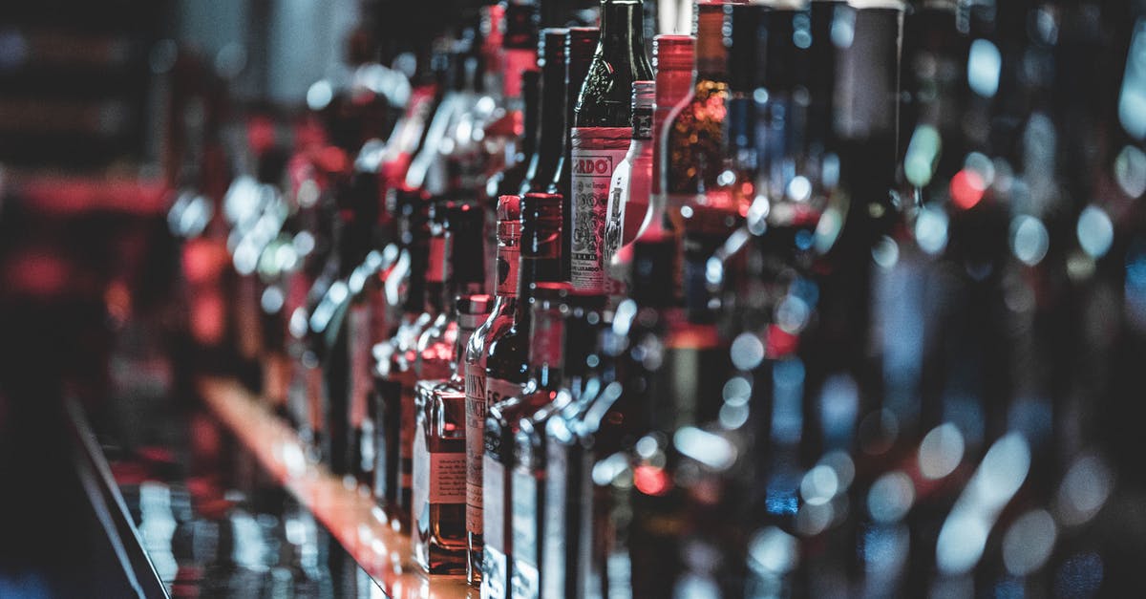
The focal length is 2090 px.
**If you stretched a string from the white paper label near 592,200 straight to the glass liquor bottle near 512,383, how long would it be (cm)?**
Somewhere around 15.4 centimeters.

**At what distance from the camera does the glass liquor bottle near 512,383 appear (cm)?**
Close to 151.6 centimeters.

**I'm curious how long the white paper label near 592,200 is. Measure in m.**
Around 0.121 meters, longest side.

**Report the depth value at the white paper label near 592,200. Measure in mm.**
Close to 1561 millimeters.

